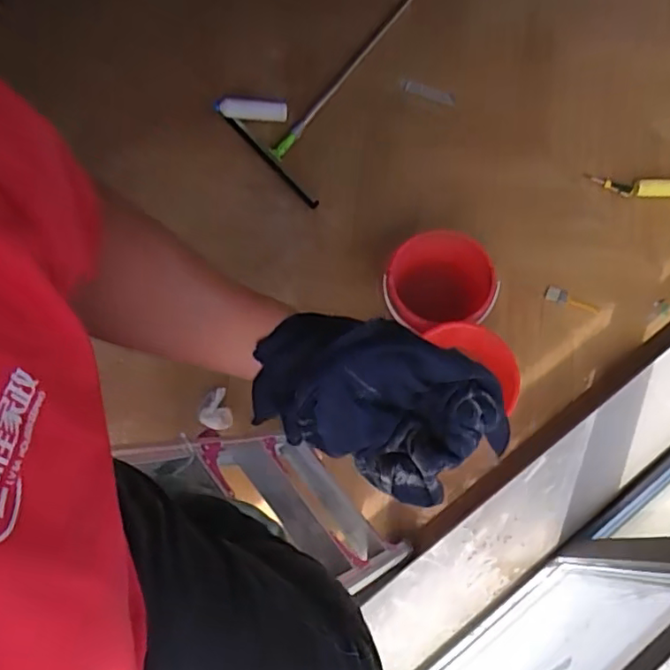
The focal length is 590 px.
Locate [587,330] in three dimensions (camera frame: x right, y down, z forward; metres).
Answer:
(0.760, -0.011, 1.739)

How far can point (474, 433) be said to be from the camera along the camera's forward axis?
1.430 ft

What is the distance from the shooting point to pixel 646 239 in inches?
71.13

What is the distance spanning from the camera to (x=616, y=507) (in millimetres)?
1429

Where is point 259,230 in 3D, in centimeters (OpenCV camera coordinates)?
(-23.5, -32.7, 200.4)

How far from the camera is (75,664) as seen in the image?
245mm

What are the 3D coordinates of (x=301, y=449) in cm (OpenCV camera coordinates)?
(-7.8, 28.7, 145.8)

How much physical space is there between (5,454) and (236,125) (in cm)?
194.6

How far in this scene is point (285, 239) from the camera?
1.990 metres

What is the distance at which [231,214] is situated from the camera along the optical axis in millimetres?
2034

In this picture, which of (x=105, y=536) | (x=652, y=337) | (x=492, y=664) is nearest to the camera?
(x=105, y=536)

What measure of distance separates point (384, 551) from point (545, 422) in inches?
26.36

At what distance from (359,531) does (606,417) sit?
2.404ft

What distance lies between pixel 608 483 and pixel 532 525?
0.229 meters

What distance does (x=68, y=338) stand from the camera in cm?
26.1

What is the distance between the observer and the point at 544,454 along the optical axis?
1517mm

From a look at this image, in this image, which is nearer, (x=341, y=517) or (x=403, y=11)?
(x=341, y=517)

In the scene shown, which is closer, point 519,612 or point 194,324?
point 194,324

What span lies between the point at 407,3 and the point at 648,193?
103.3 cm

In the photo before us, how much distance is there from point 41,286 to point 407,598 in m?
1.385

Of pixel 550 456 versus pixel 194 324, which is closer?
pixel 194 324

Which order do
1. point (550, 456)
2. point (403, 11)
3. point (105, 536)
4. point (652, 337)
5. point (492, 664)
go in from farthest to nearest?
point (403, 11) > point (652, 337) > point (550, 456) > point (492, 664) > point (105, 536)

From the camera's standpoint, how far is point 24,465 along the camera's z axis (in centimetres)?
23.5
